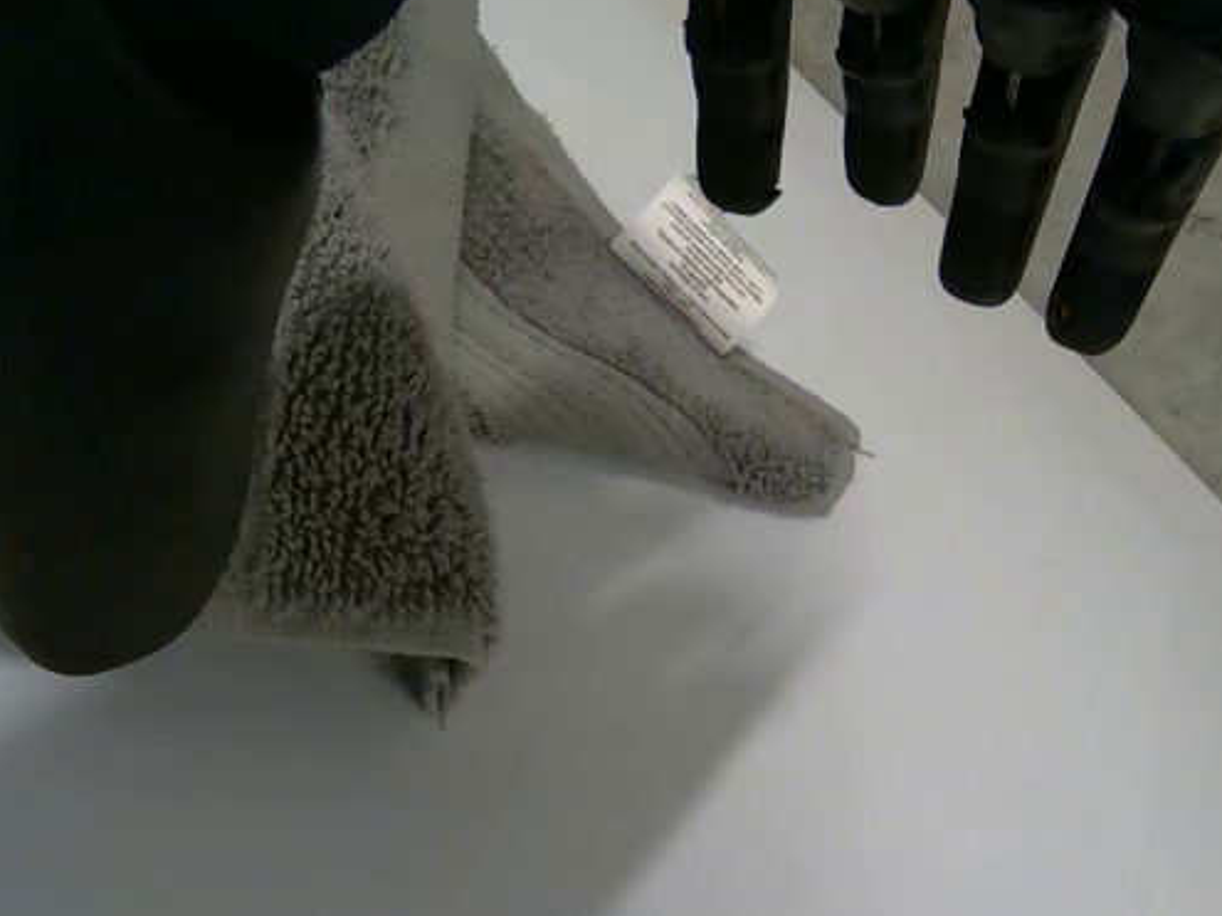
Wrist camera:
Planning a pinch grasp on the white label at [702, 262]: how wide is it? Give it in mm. Somewhere near 28 mm.
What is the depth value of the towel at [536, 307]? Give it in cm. Maybe 25.2 cm.
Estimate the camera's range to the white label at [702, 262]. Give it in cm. 28.6 cm or so.
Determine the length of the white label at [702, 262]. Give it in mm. around 47 mm
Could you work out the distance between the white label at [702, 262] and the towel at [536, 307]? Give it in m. About 0.058 m apart.
